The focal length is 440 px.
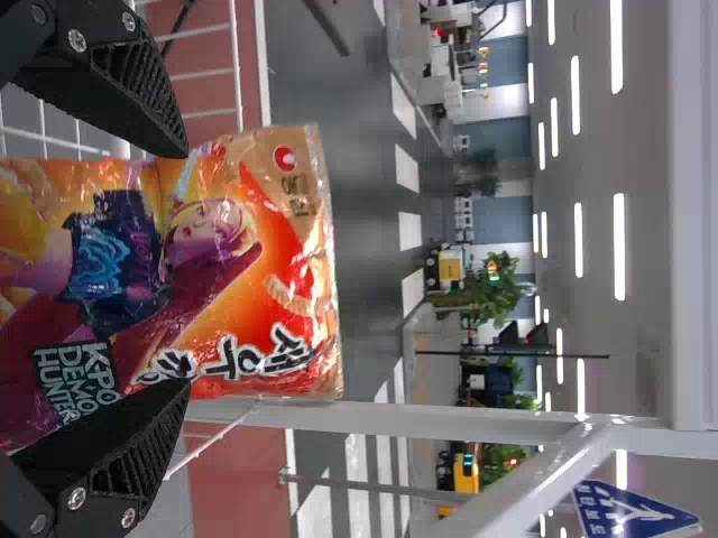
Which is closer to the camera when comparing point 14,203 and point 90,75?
point 90,75

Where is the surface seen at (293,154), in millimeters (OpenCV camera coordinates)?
(-41, -65, 255)

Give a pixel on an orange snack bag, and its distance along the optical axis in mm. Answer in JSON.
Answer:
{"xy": [252, 291], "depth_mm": 221}

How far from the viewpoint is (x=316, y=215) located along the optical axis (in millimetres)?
257

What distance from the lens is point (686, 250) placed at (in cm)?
22.6

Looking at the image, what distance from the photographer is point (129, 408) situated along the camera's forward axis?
5.16 inches

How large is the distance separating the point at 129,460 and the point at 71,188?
14.4 centimetres

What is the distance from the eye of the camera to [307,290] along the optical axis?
0.239m

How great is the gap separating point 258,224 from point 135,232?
2.31 inches

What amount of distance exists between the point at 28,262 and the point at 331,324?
145mm

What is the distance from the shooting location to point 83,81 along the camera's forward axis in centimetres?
11.5

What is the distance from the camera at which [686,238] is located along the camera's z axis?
0.739 ft

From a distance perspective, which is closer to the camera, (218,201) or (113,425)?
(113,425)

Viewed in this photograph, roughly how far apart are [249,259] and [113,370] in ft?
0.259

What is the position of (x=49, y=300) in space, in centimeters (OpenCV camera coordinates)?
(-13.8, 1.5, 19.2)

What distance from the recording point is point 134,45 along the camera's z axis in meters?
0.124

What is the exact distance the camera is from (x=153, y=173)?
0.225 metres
